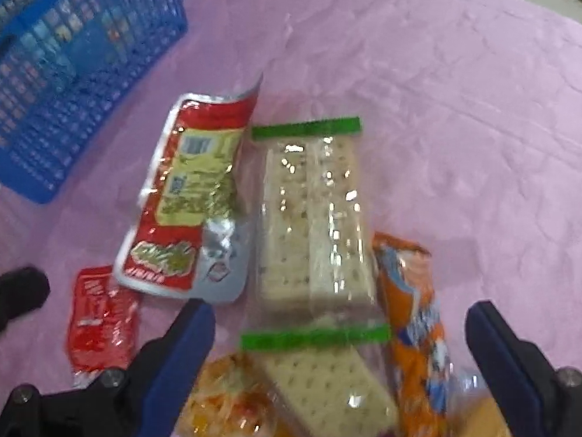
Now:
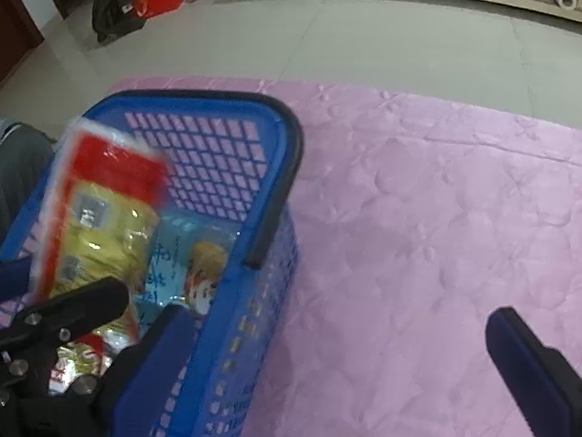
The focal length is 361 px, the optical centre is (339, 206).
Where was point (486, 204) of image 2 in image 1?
[357, 20]
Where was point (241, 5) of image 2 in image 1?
out of view
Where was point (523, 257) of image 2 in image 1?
[377, 56]
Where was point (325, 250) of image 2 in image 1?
[210, 40]
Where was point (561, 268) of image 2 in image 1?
[417, 71]
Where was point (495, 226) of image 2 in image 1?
[358, 33]
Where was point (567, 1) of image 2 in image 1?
out of view
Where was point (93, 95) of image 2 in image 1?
hidden
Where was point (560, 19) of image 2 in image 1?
out of view
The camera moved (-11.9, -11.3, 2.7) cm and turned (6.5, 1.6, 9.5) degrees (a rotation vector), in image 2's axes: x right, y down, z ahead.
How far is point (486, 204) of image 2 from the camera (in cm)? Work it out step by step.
Match in image 1: (357, 20)
Lens distortion: too large to triangulate
Depth by eye ≈ 24.0 cm
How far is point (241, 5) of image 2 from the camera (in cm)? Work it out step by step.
Match in image 1: out of view, so can't triangulate
Depth by eye ≈ 117.4 cm
